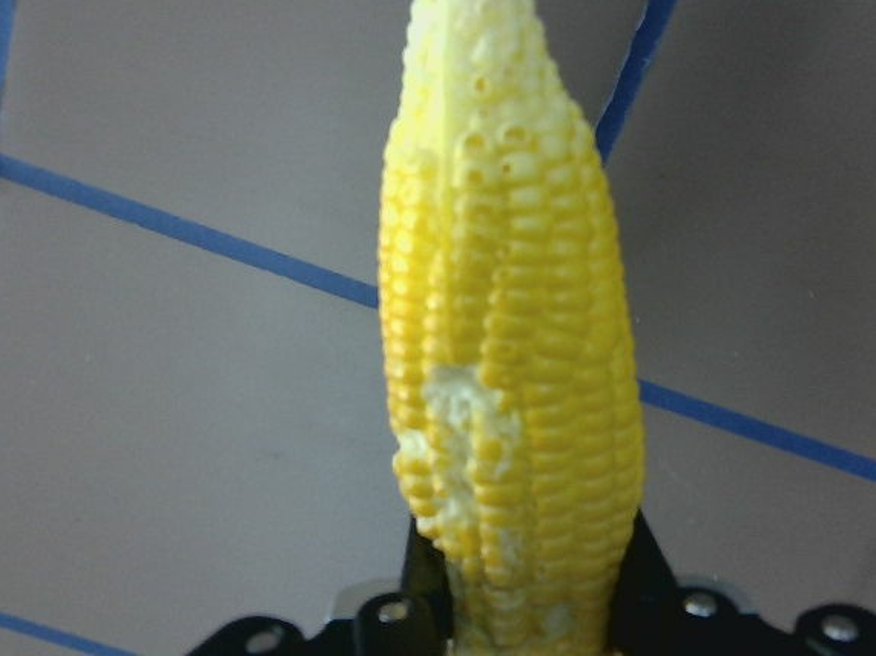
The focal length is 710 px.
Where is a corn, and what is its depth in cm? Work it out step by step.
Pixel: (514, 391)
Endpoints: (380, 303), (621, 280)
Apparent span = sqrt((621 - 380)**2 + (303 - 280)**2) = 242 px
Physical span ~ 4.1 cm
Depth = focal length * physical span / apparent span = 710 * 4.1 / 242 = 12.0 cm
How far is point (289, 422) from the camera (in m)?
0.333
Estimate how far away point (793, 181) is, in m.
0.290
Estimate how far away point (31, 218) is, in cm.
30.9
